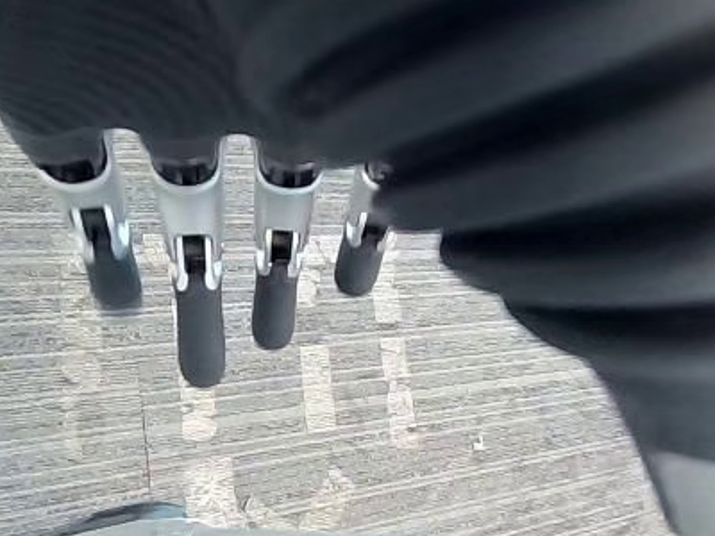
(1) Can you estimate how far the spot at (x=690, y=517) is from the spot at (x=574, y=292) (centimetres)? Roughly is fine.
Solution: 4 cm
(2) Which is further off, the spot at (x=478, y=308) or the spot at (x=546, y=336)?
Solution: the spot at (x=478, y=308)
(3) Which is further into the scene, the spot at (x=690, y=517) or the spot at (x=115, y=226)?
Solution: the spot at (x=115, y=226)
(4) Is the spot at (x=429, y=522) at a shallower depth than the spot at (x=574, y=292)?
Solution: nope
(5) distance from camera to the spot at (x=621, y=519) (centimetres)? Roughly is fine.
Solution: 84 cm
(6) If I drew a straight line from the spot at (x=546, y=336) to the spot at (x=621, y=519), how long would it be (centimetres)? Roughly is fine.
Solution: 92 cm
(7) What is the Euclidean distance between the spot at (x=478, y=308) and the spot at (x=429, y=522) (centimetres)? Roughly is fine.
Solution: 30 cm
